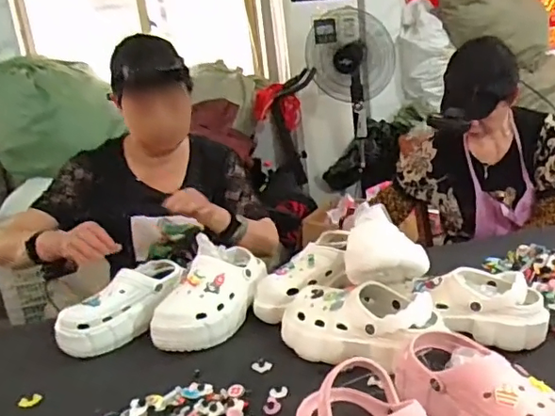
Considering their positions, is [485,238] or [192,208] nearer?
[192,208]

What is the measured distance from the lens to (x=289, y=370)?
82.0cm

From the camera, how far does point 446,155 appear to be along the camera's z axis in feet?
4.73

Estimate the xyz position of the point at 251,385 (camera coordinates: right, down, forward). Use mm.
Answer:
(-37, 254, 789)

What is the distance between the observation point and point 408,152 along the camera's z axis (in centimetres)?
148.7

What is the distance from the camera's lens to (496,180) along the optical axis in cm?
138.7

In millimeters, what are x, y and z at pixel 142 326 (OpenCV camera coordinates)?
(-229, 203, 971)

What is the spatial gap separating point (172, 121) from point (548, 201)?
0.94 m

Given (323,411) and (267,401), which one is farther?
(267,401)

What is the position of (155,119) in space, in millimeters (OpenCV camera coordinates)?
(-263, -193, 1244)

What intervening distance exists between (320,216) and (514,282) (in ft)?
6.95

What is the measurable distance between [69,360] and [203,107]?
6.624 feet

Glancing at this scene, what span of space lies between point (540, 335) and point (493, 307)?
0.08 m

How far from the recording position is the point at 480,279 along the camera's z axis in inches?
32.71

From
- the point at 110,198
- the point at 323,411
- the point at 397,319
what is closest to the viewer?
the point at 323,411

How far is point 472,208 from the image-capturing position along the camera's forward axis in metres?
1.44

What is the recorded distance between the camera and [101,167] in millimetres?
1300

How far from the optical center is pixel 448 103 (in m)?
1.30

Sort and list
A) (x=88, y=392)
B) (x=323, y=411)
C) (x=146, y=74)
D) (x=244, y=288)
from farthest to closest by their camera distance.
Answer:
(x=146, y=74)
(x=244, y=288)
(x=88, y=392)
(x=323, y=411)

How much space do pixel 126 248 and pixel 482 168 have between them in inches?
35.75

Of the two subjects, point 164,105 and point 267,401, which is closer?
point 267,401

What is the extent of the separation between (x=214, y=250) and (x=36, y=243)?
36.4cm

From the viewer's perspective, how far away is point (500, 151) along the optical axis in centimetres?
136.9
